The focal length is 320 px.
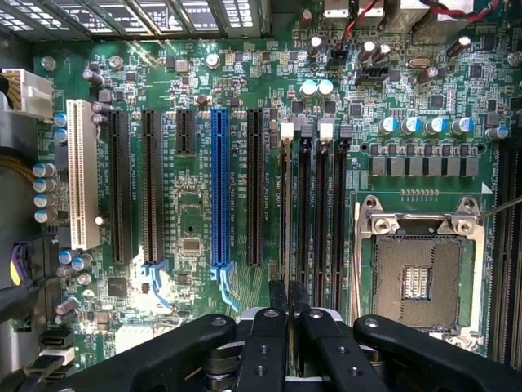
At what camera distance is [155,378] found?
80mm

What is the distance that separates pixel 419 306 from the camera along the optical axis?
18.8cm

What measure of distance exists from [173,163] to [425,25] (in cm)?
15.4

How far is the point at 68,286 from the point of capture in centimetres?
20.0

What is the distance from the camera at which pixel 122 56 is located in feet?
0.615

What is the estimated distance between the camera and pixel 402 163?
179 millimetres

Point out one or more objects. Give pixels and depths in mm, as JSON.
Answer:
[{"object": "motherboard", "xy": [188, 203], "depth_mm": 192}]

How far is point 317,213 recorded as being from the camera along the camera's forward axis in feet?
0.609

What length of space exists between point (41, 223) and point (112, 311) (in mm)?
70

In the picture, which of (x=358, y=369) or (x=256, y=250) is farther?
(x=256, y=250)

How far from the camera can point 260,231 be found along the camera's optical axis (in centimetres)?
18.6

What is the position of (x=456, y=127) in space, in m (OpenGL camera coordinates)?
(0.109, 0.040, -0.177)

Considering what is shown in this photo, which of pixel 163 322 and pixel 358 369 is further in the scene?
pixel 163 322

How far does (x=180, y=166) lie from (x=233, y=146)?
0.034m

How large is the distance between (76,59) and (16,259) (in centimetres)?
11.8

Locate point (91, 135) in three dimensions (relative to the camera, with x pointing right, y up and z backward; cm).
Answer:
(-9.8, 3.7, -18.5)

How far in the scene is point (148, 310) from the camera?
0.651 feet
